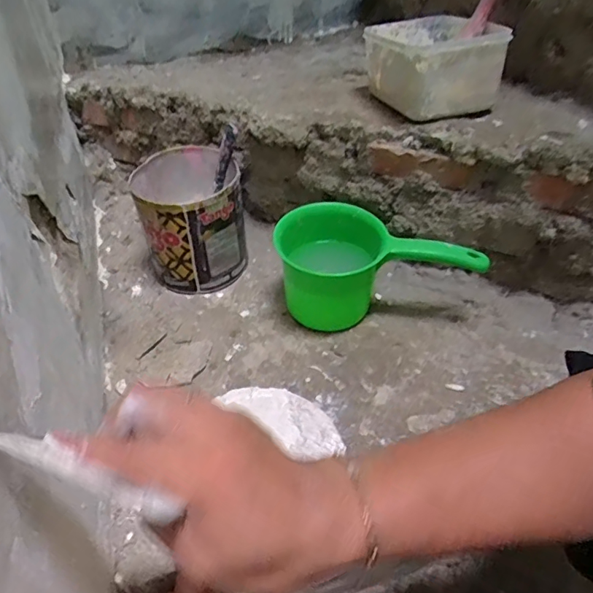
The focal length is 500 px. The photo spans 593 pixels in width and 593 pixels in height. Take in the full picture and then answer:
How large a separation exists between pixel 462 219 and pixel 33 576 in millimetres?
568

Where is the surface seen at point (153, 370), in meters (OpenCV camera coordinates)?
(-0.174, 0.090, 0.605)

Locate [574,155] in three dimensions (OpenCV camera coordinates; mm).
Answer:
(291, -147, 537)

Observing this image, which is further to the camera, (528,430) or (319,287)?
(319,287)

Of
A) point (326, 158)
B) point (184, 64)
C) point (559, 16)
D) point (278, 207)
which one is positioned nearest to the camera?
point (559, 16)

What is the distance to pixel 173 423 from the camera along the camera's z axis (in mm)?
236

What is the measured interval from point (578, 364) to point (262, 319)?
372 mm

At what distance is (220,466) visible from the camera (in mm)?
226

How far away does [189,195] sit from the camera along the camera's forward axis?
2.480 feet

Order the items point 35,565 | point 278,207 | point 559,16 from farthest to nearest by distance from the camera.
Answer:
point 278,207 → point 559,16 → point 35,565

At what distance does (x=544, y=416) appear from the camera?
0.308 metres

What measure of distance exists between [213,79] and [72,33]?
260 millimetres

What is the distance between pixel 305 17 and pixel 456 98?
500mm

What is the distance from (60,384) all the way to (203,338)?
0.278 m

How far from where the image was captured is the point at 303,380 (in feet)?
1.962

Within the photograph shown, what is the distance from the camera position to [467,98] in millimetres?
615

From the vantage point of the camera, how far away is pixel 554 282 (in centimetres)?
63.4

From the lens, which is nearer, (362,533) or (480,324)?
(362,533)

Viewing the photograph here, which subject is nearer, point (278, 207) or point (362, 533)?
point (362, 533)

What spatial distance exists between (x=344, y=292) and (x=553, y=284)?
26.2cm

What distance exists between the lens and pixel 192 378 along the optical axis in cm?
60.7

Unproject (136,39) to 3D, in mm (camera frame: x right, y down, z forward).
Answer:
(-283, -451, 883)

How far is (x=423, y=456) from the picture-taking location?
0.971 ft
